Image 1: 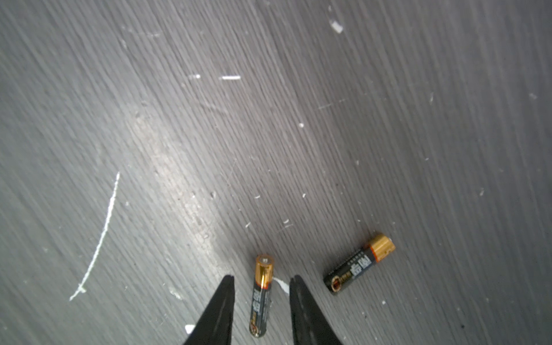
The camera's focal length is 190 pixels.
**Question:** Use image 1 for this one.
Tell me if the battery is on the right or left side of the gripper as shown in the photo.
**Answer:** Right.

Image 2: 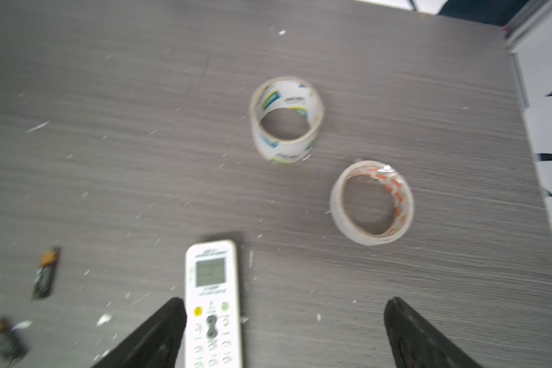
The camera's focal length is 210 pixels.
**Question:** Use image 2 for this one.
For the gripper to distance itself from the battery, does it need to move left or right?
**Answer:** Right.

